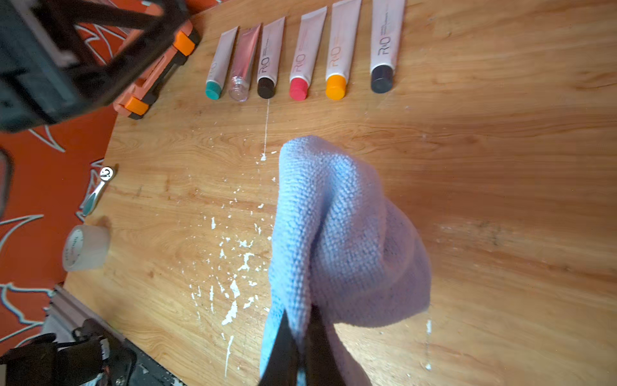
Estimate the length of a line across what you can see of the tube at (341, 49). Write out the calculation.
Actual size ≈ 3.8 cm
Edges: (328, 47), (353, 51)
Apparent size = sqrt((353 - 328)^2 + (51 - 47)^2) = 25 px
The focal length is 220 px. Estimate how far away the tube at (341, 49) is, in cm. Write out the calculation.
Depth = focal length * actual size / apparent size = 220 * 3.8 / 25 = 33.4 cm
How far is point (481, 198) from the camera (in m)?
0.224
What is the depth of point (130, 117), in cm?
55.1
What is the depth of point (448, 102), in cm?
25.8
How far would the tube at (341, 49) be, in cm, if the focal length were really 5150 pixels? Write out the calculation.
Depth = focal length * actual size / apparent size = 5150 * 3.8 / 25 = 782.8 cm
